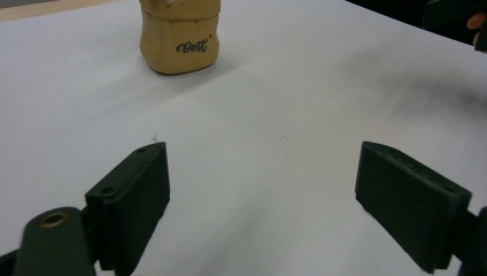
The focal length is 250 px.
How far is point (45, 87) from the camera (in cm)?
22.7
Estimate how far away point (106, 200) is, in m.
0.06
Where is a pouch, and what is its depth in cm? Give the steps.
Pixel: (179, 35)
Opposite edges: (140, 37), (217, 37)
Size in the image = 217 - 140 = 77 px
Actual size: about 7.7 cm
Distance from the camera = focal length * actual size / size in the image = 250 * 7.7 / 77 = 25.0 cm
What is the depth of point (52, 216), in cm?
6.2
